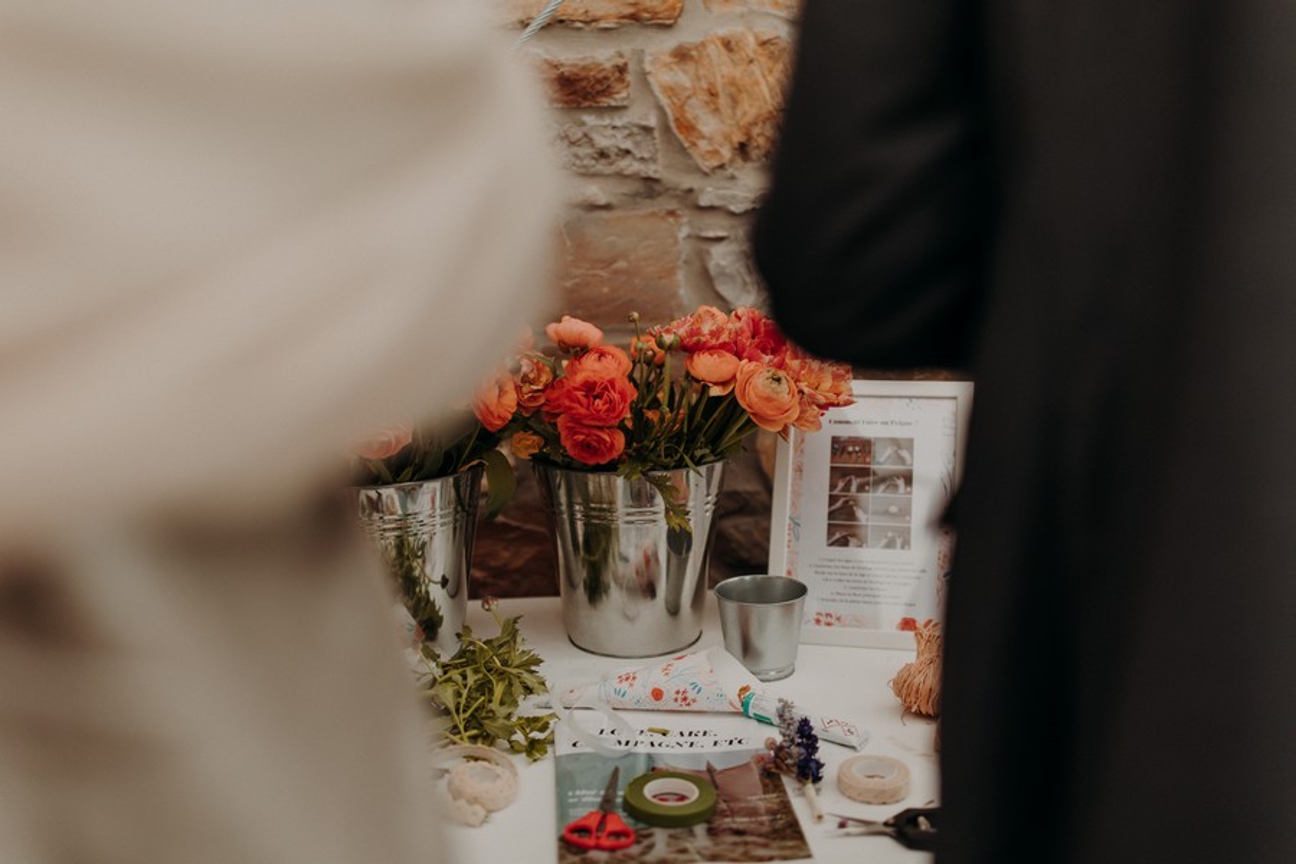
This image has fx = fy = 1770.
<question>Which one is farther, camera-wise: the scissors seen at (897,827) or the silver bucket seen at (630,558)?
1: the scissors
2: the silver bucket</question>
<answer>2</answer>
<question>If you measured straight from the silver bucket seen at (630,558) to the scissors seen at (897,827) with a ruler, what would you get?
1: 0.4m
2: 0.3m</question>
<answer>1</answer>
<question>Need depth of the spot at pixel (69,367) from the camera.
1: 2.2m
2: 0.5m
3: 0.8m
4: 1.3m</question>
<answer>3</answer>
